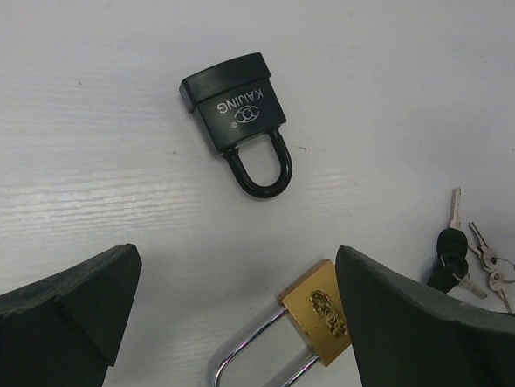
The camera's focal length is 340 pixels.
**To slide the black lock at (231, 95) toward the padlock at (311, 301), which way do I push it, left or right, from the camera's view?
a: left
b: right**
b

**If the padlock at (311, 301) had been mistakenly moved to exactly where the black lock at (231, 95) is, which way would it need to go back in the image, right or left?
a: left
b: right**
b

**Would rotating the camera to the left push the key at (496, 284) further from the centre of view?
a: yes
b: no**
a

